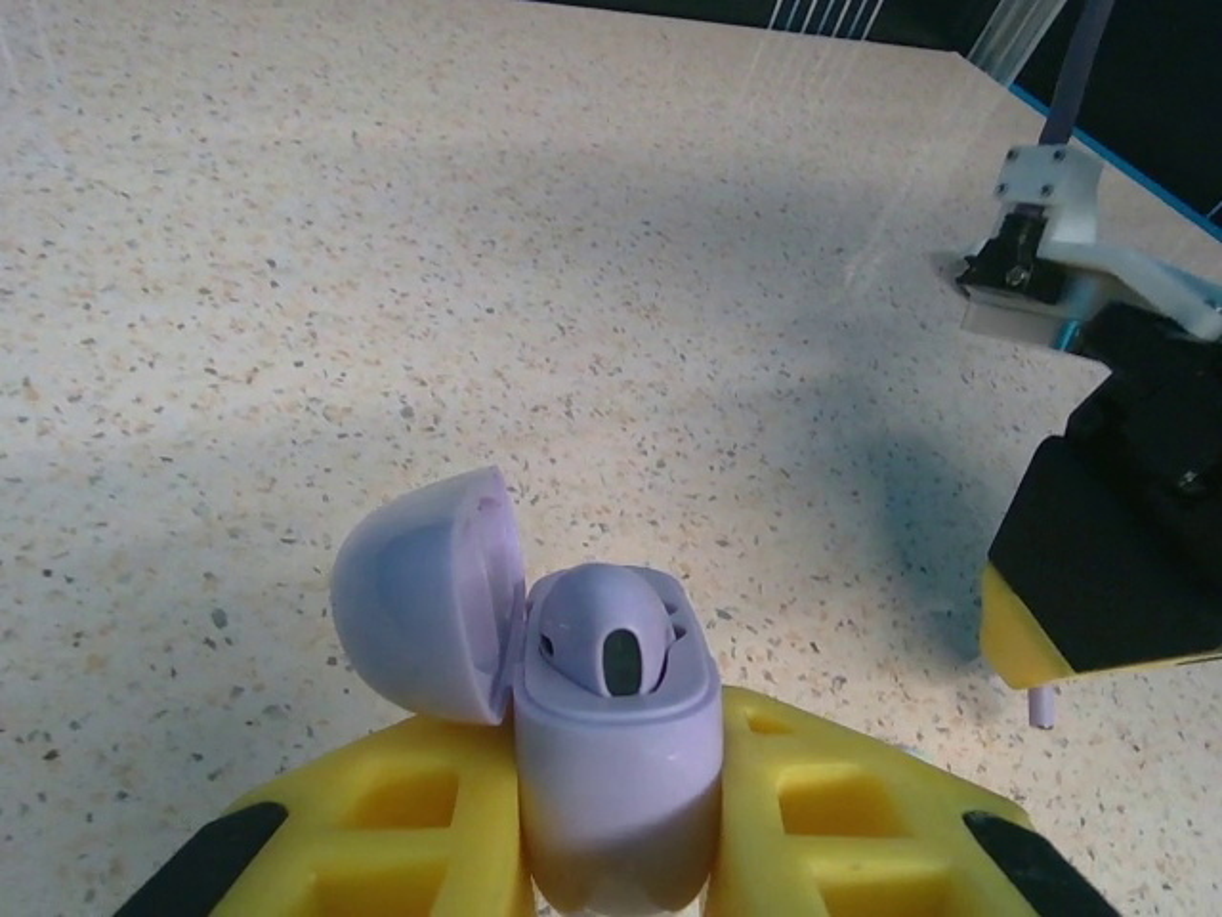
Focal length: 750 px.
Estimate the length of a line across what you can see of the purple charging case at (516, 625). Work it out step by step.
Real span ≈ 4.6 cm
Opposite edges: (408, 496), (712, 859)
Apparent span = √((712 - 408)² + (859 - 496)²) = 473 px
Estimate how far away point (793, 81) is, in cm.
53.8
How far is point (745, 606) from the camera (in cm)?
22.7
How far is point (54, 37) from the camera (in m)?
0.324
